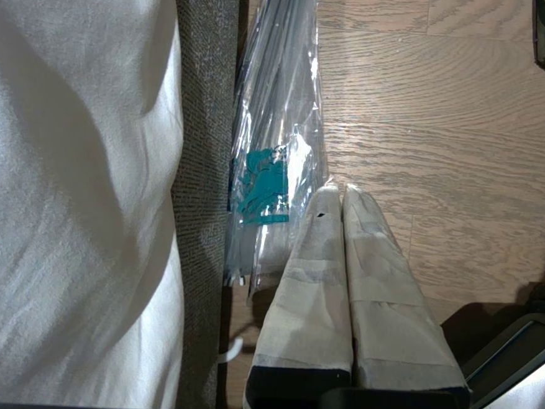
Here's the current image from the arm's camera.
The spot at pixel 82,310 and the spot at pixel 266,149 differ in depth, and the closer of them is the spot at pixel 82,310.
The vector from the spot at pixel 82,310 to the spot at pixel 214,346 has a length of 29.8 centimeters.
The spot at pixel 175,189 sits 30.6 centimeters from the camera.
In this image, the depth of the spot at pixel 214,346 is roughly 46.2 centimeters.
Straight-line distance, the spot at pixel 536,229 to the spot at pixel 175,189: 53.5 centimeters.
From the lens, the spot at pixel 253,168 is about 52.0 centimeters away.
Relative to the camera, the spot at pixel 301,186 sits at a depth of 51.2 centimeters.
